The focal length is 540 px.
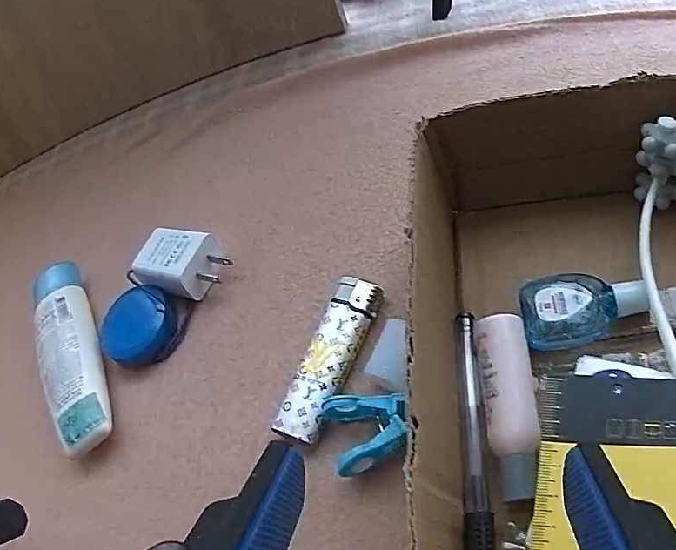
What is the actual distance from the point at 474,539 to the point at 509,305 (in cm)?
10.2

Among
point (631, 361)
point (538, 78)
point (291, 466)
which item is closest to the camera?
point (291, 466)

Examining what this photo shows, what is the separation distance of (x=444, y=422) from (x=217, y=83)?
1.237ft

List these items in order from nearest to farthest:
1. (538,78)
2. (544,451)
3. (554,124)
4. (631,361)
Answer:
(544,451), (631,361), (554,124), (538,78)

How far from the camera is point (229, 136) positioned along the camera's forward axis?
1.270 feet

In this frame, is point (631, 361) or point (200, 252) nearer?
point (631, 361)

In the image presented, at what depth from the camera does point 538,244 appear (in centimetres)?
23.7

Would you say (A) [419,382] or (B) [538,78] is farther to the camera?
(B) [538,78]

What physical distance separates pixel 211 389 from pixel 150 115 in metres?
0.30

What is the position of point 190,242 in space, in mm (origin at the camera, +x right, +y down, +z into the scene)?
(-85, -19, 303)

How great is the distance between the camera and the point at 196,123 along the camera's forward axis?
16.37 inches

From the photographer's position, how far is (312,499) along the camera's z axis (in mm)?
220

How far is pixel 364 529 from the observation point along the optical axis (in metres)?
0.20

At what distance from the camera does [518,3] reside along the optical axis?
0.37 metres

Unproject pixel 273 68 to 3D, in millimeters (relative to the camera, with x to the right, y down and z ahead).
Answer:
(-58, -172, 427)

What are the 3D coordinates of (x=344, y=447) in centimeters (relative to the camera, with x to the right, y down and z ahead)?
(0.1, 7.5, 22.7)

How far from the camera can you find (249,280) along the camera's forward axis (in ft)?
0.99

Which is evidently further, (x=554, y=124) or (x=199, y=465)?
(x=199, y=465)

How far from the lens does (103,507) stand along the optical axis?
0.26 m

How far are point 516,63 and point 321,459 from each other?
0.881 ft

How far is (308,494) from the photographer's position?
0.727ft

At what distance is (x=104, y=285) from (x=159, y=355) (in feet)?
0.31

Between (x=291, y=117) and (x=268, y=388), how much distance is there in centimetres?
20.0
